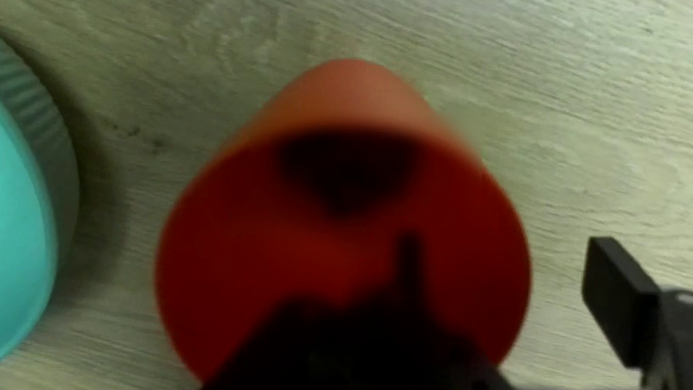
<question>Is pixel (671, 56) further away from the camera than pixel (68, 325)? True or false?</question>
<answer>false</answer>
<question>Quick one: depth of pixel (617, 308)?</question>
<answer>roughly 5.4in</answer>
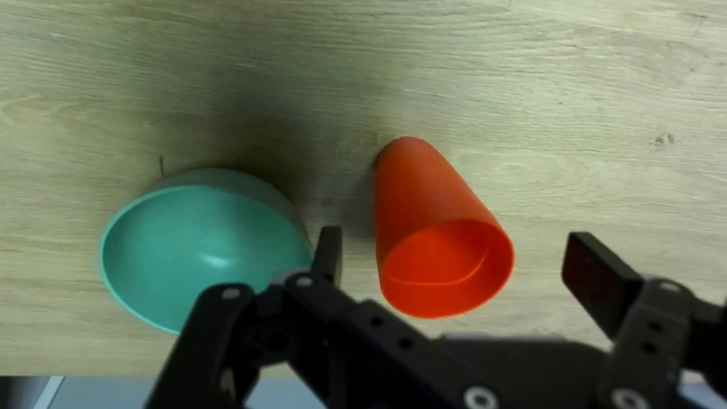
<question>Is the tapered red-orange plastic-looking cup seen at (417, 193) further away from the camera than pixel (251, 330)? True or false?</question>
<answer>true</answer>
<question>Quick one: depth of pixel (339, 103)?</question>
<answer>roughly 12.3in</answer>
